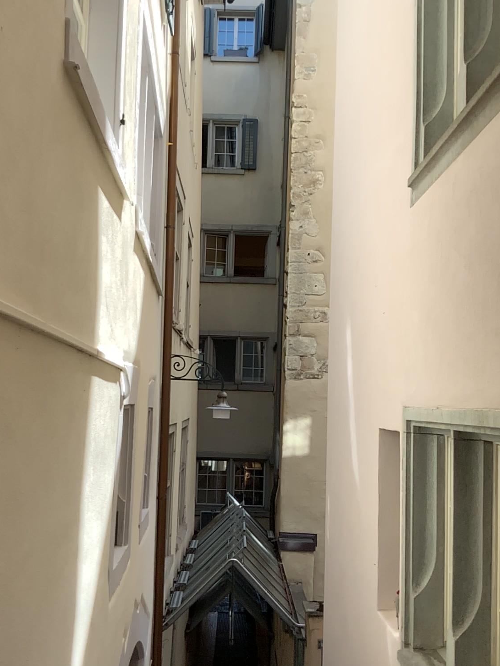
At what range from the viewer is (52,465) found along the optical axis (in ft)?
8.03

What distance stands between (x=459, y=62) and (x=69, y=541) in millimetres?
2810

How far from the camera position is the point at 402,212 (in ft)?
14.1

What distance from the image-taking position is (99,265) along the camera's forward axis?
10.3ft

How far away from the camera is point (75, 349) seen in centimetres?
270

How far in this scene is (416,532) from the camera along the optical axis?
3847 millimetres

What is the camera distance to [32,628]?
223 cm

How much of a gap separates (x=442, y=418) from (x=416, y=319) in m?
0.79

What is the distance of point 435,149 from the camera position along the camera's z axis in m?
3.51

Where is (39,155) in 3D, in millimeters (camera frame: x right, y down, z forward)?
(-628, -528, 2128)

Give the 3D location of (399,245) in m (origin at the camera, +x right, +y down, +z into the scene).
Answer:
(0.91, -0.53, 4.34)

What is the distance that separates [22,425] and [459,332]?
6.36ft

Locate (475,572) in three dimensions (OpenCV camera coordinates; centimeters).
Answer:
(99, 105, 309)

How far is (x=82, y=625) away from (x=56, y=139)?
7.10 feet

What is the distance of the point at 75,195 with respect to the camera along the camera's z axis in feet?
8.80

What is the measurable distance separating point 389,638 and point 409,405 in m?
1.36

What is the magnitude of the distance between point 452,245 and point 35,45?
6.60 feet

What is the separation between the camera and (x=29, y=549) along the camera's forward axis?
7.13 feet
